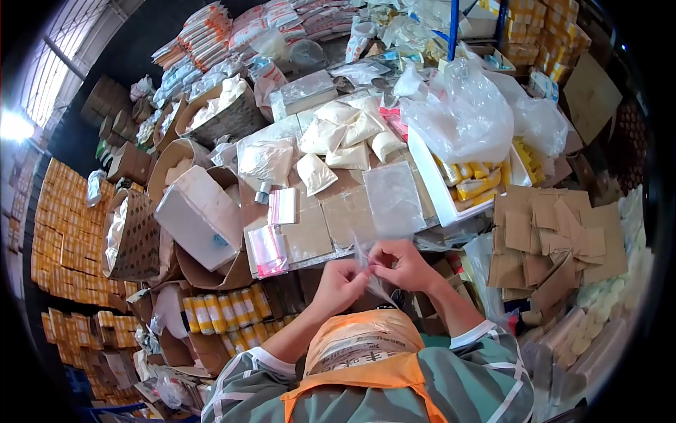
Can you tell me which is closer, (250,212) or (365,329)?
(365,329)

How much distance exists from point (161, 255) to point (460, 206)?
5.696 feet

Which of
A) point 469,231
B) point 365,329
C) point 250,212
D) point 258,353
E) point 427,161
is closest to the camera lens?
point 258,353

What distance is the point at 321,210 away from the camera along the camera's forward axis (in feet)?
3.35

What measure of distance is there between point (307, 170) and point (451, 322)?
0.87 metres

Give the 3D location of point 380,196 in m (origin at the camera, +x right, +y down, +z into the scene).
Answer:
(0.225, -0.013, 0.954)

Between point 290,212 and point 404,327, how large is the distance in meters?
0.72

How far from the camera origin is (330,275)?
12.87 inches

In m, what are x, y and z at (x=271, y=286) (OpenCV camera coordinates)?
(-0.438, 0.650, 1.480)

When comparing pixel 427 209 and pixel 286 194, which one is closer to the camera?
pixel 427 209

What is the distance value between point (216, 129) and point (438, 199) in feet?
5.75

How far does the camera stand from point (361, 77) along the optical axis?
119.4 cm

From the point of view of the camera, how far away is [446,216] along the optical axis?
0.76 metres

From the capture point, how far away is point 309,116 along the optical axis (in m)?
1.19

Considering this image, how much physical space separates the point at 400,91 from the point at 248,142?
0.94 m

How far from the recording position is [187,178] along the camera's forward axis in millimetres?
1029

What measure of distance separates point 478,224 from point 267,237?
41.32 inches

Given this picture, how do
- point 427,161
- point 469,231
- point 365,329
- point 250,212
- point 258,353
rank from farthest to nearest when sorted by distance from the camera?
point 250,212 → point 469,231 → point 427,161 → point 365,329 → point 258,353

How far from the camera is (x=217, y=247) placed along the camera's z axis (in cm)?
129.9

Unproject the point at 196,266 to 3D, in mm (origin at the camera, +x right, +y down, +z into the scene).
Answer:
(-894, 443, 1187)

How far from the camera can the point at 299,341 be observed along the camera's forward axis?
0.31m

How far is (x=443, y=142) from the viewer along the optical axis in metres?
0.66

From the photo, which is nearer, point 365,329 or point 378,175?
point 365,329
